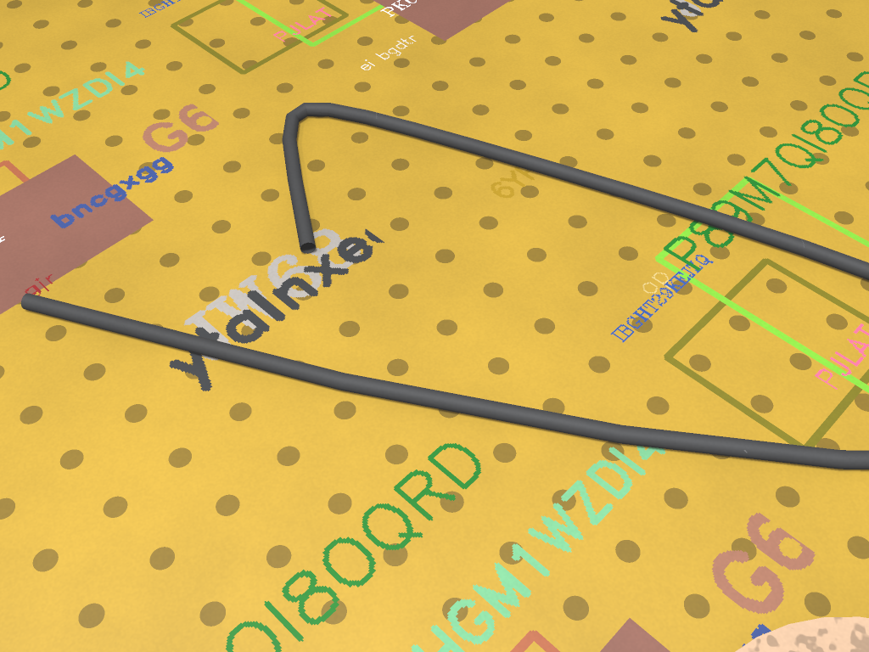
Looking at this photo, would you say the spot at pixel <798, 238> is nearer to the camera than the spot at pixel <27, 634>? (Y/N)
N
At what distance from the camera does the spot at pixel <305, 110> appear?
30.1 cm
What's the depth to the spot at pixel <733, 470>?
22.3 cm
Under 37 cm from the camera, the spot at pixel <111, 350>? (Y/N)
Y
How far does the camera sit from the spot at pixel <843, 269>?
26.0 cm
what depth is the spot at pixel <748, 226> at
26.7 cm
How far is it from the spot at pixel <733, 470> over to the spot at pixel <748, 226>?
7.8 cm
